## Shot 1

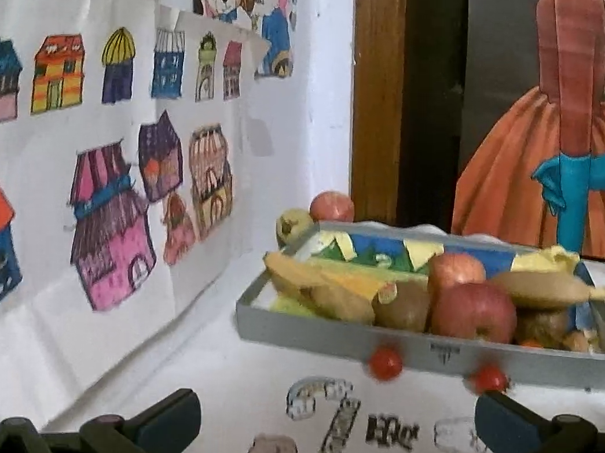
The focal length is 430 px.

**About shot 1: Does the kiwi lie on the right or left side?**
right

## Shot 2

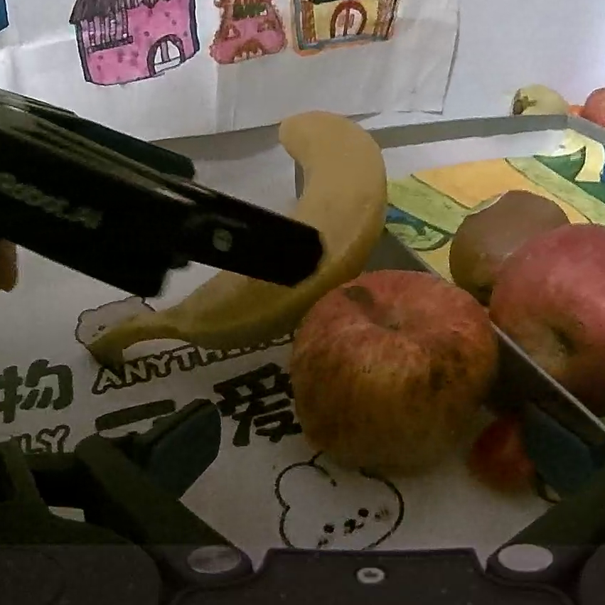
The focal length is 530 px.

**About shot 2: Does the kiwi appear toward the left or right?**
right

